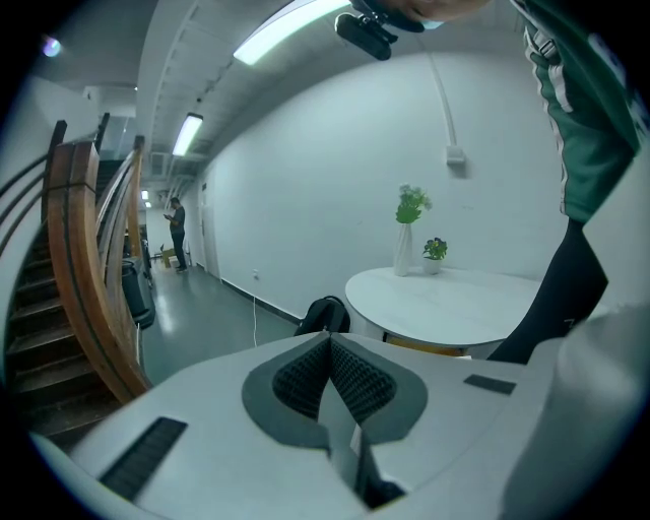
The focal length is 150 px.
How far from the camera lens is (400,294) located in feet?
1.418

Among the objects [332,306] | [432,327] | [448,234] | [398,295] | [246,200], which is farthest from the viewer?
[246,200]

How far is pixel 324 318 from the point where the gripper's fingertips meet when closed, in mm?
964

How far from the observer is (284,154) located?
115.5cm

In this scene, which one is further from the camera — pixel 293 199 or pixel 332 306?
pixel 293 199

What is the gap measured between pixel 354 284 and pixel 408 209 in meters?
0.344

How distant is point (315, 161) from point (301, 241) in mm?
607

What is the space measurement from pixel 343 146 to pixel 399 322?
41.10 inches

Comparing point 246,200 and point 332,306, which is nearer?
point 332,306

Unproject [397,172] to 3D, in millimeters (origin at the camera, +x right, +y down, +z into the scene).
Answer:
(388, -469, 746)

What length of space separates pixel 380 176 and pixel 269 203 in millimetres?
998

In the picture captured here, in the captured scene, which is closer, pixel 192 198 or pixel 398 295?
pixel 398 295

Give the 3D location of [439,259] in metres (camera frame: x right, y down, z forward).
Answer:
(0.479, 0.011, 0.575)

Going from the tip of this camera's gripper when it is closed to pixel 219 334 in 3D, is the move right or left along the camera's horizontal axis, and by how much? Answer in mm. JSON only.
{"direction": "left", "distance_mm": 997}

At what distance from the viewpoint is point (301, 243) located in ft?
3.945

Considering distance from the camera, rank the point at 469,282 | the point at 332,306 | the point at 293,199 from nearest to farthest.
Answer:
1. the point at 469,282
2. the point at 332,306
3. the point at 293,199

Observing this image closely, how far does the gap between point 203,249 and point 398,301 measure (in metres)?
3.700

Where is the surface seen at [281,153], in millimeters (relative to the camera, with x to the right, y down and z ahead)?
(-397, -904, 1174)

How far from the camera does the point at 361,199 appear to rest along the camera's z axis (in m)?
0.890

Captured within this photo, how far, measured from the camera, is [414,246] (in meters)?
0.766

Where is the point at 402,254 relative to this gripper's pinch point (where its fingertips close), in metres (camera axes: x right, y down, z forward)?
(0.285, -0.063, 0.454)

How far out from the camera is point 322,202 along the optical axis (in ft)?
3.406

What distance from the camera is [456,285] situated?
1.497 ft

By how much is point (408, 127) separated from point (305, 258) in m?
1.117

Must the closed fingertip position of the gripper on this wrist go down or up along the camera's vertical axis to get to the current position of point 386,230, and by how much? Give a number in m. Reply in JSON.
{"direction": "up", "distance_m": 0.207}

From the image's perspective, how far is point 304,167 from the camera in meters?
1.071

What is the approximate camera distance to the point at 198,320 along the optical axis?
51.26 inches
